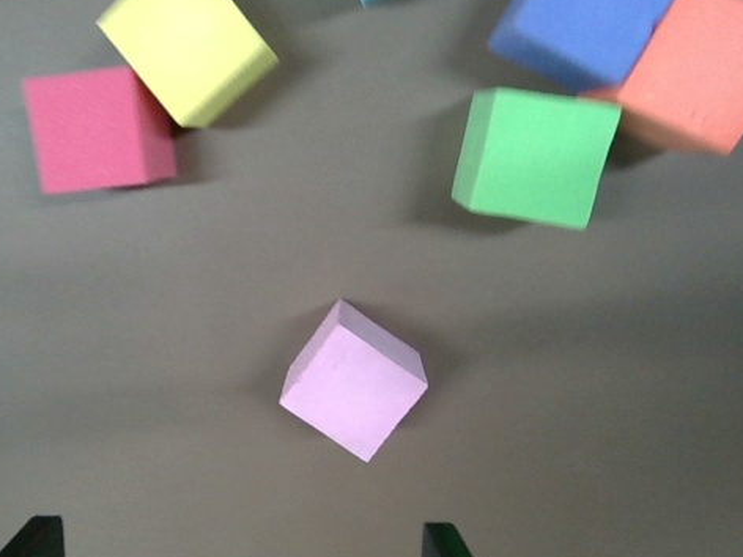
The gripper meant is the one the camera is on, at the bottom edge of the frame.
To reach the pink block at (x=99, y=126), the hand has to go left.
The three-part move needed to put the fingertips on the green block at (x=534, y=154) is 135 mm to the right, 133 mm up and 148 mm forward.
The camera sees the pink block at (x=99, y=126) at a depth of 320 mm.
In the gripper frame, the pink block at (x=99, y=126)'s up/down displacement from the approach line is 151 mm up.
